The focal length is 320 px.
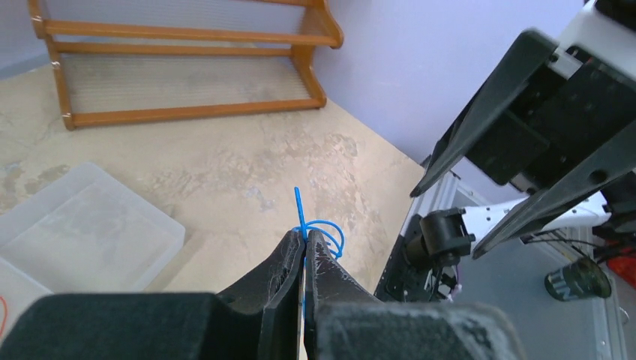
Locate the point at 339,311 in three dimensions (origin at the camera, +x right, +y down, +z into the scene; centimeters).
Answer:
(0.2, 1.3, 3.2)

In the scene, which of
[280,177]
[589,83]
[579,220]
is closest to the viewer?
[589,83]

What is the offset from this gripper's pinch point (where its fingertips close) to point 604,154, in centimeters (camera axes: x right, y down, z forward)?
(16.8, -4.1, 3.3)

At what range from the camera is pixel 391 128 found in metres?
0.829

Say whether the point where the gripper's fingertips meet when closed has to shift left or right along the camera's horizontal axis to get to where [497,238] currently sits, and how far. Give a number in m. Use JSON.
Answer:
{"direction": "right", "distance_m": 0.113}

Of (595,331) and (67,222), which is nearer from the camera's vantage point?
(67,222)

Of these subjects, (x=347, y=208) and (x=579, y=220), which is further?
(x=347, y=208)

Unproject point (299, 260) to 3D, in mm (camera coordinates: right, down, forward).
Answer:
(-8, 25, 106)

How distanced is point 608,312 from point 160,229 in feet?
3.316

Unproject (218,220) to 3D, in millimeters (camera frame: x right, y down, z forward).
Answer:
(-172, 62, 531)

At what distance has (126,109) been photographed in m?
0.568

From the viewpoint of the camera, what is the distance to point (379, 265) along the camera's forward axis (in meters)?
0.609

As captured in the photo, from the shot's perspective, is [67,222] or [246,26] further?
[246,26]

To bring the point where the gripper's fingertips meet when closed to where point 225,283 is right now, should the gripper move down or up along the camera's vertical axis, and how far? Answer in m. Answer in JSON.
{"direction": "down", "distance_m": 0.126}

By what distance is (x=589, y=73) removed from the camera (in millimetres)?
188

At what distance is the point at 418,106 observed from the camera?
0.758 m

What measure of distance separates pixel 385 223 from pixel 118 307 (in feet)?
2.152

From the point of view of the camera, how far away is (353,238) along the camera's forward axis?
61.7cm

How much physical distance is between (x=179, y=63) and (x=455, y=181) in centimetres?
69.8

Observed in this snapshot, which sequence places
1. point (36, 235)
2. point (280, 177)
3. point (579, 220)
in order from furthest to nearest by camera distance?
1. point (280, 177)
2. point (579, 220)
3. point (36, 235)

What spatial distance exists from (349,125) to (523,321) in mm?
568

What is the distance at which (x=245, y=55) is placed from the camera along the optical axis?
0.755 m

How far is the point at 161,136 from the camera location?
570 millimetres

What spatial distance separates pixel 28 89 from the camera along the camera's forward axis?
522mm

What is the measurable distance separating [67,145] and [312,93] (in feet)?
1.609

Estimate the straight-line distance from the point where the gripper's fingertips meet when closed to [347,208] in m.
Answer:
0.505

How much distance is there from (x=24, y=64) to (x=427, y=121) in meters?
0.794
